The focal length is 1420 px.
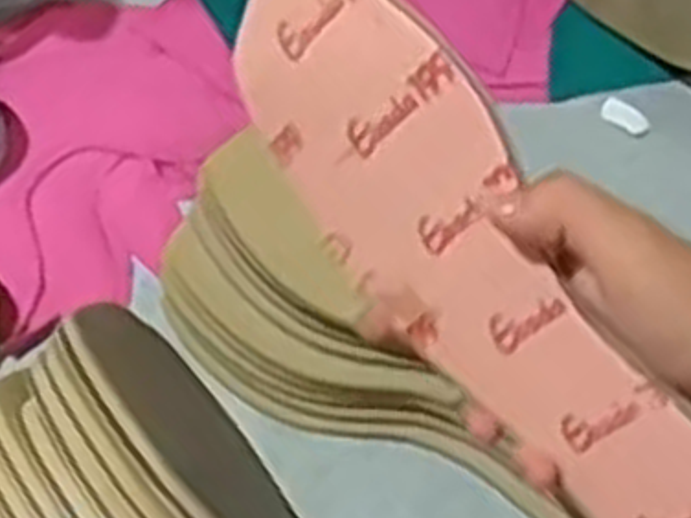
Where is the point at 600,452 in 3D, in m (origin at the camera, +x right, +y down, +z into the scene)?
(0.075, 0.057, 0.418)

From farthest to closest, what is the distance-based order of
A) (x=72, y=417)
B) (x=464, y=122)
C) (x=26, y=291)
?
(x=26, y=291) → (x=72, y=417) → (x=464, y=122)

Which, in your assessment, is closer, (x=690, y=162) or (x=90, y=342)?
(x=90, y=342)

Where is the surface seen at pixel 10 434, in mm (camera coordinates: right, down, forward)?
(-123, 64, 526)

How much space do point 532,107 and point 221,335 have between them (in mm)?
178

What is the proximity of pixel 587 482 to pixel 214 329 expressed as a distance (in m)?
0.202

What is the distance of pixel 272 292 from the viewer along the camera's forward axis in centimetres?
55.4

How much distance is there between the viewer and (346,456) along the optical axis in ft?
1.938

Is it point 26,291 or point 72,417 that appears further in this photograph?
point 26,291

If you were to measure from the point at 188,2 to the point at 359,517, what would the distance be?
0.257m

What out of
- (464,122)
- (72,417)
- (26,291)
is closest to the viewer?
(464,122)

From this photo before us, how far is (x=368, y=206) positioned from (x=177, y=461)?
141 mm

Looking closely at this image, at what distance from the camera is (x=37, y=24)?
67.2 centimetres

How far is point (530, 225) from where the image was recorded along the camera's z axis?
0.389 meters

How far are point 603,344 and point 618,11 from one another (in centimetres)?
27.1

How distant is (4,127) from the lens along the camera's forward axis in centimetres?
64.9

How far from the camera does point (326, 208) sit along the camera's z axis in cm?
45.3

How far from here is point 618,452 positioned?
0.415 metres

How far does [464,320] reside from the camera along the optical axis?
432 millimetres

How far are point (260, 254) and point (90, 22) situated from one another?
0.192 metres

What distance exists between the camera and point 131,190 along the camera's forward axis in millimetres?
637

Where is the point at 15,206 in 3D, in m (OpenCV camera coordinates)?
(-0.146, -0.023, 0.636)
